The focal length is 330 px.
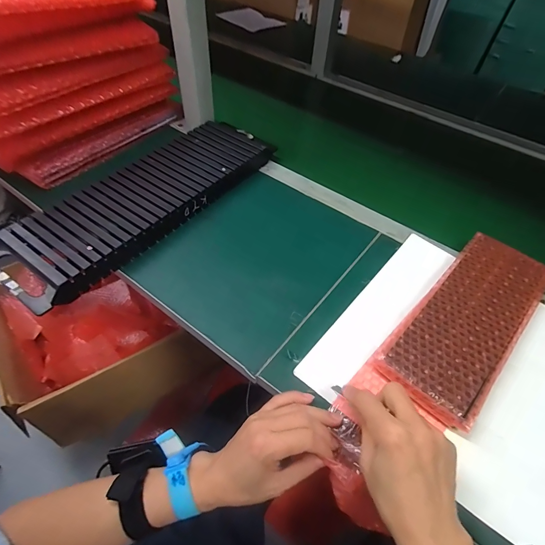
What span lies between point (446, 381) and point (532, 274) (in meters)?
0.226

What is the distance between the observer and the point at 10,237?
0.412 metres

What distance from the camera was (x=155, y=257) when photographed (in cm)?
45.7

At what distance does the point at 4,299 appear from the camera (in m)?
0.908

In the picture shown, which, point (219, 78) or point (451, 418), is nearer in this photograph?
point (451, 418)

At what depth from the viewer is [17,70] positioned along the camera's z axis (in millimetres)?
470

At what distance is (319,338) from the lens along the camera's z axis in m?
0.382

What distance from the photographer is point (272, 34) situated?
4.268ft

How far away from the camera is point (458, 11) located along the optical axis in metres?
2.025

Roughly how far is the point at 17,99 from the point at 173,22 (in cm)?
25.5

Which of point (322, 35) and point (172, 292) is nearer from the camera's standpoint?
point (172, 292)

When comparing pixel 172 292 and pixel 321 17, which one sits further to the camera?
pixel 321 17

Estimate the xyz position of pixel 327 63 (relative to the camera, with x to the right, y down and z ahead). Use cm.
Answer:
(14.3, -53.8, 89.9)

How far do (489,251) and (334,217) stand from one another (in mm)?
225

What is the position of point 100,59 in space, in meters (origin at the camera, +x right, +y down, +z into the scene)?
(-0.269, -0.330, 0.544)

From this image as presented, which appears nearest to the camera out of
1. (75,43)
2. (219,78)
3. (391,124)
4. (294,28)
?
(75,43)

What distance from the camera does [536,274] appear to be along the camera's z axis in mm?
440

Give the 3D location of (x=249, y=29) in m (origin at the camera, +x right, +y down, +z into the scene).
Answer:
(-0.075, -0.789, 1.140)

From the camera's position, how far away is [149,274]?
0.430 m

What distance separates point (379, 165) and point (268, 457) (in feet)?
3.063

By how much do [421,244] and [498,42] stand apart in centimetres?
230.4

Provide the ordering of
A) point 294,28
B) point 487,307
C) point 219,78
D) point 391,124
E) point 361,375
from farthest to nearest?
point 294,28, point 391,124, point 219,78, point 487,307, point 361,375

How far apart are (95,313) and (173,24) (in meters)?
0.799
